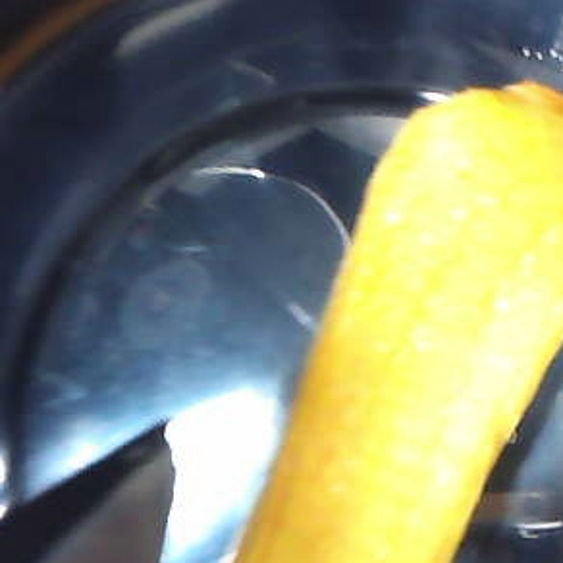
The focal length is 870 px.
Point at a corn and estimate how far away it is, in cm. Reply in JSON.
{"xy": [415, 428], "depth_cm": 12.2}
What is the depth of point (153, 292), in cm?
17.3
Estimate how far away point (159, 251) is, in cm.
17.3
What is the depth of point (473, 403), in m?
0.122
